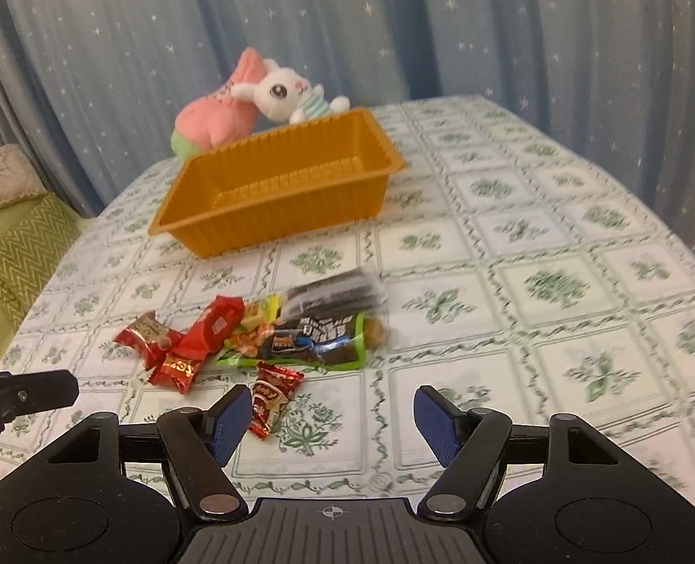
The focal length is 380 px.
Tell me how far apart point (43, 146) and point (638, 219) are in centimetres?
172.0

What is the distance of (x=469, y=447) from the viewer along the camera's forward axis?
7.4 cm

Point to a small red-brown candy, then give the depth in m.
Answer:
(275,398), 0.240 m

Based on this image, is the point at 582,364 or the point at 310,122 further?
the point at 310,122

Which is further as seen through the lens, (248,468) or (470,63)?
(470,63)

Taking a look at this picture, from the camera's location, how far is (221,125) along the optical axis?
55.5 cm

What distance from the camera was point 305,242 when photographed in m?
0.402

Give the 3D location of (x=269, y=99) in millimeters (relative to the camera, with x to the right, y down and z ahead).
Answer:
(-127, -304, 584)

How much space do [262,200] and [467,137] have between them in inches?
13.93

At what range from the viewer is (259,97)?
58.5cm

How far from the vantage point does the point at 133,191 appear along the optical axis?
2.309 ft

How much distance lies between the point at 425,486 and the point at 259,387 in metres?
0.123

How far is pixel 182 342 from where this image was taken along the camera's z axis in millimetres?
293

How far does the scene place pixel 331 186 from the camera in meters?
0.358

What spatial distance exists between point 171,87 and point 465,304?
40.43 inches

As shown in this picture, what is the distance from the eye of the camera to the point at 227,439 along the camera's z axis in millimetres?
98

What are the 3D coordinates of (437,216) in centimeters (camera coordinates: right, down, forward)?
(9.4, -6.8, 39.2)

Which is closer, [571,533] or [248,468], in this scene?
[571,533]
